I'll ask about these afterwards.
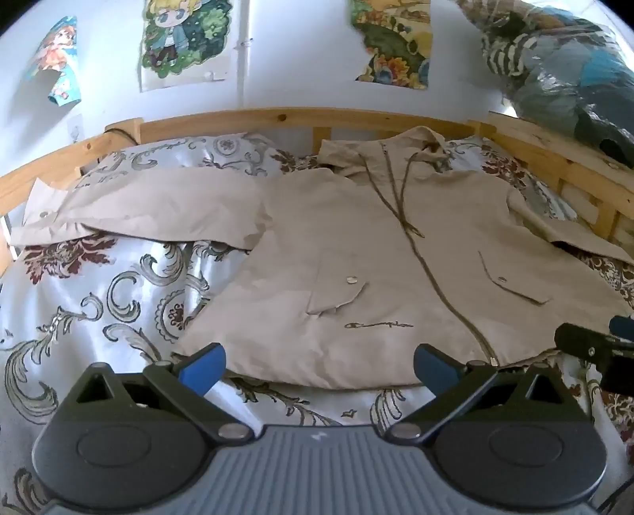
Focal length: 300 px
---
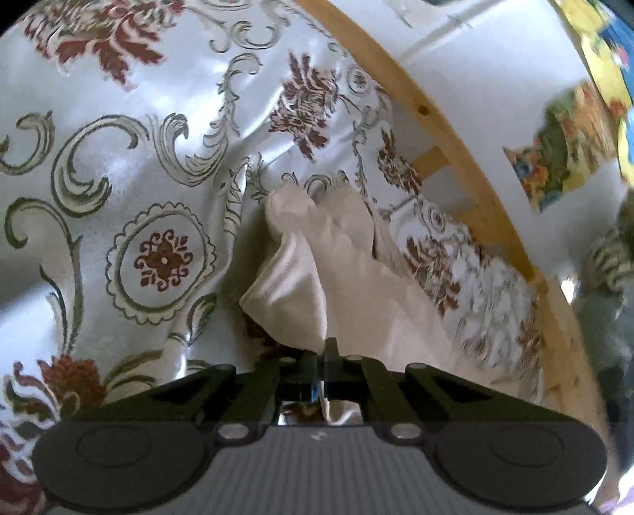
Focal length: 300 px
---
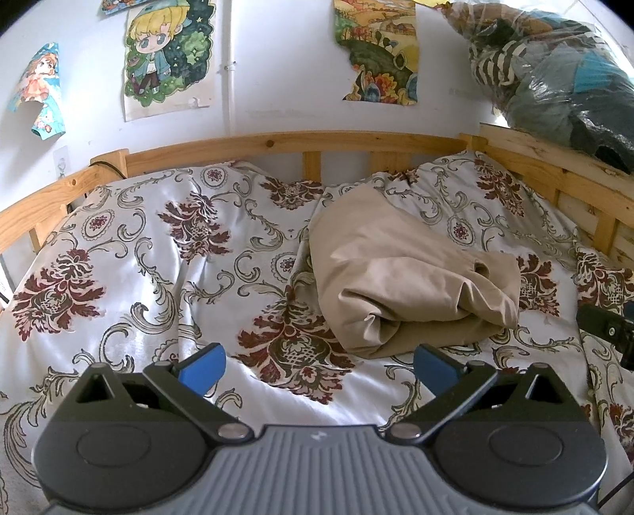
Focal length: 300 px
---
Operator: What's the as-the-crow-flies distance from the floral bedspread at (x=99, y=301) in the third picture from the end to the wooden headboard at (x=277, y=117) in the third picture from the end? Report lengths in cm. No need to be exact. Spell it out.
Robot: Sixty-one centimetres
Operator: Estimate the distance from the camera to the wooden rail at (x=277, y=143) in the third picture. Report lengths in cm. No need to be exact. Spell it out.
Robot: Sixty-eight centimetres
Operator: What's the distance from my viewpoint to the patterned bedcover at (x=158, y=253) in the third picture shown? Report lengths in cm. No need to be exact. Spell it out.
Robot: Forty-one centimetres
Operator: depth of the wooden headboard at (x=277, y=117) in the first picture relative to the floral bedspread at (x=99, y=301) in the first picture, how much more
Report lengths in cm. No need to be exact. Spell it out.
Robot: Forty-two centimetres
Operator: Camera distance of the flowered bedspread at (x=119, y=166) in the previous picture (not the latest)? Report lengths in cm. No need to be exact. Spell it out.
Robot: Thirteen centimetres
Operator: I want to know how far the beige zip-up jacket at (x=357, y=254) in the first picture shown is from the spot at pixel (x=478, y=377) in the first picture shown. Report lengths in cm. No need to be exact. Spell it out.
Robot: Thirty-seven centimetres
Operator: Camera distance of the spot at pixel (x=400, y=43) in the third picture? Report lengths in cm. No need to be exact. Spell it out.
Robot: Sixty-four centimetres
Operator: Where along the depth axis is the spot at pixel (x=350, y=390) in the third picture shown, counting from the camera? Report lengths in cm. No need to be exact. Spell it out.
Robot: Twenty-eight centimetres
